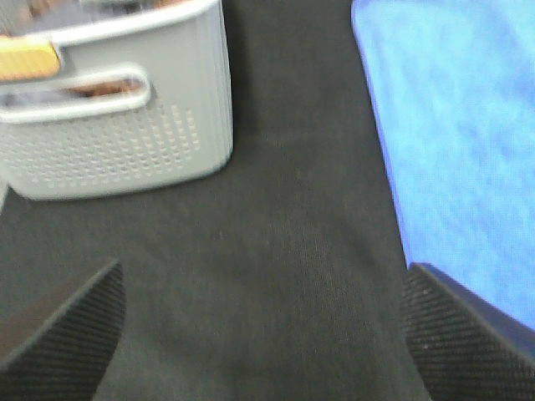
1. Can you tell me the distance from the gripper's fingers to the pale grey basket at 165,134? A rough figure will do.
approx. 28 cm
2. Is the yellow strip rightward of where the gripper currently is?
no
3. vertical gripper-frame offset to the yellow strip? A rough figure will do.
5 cm up
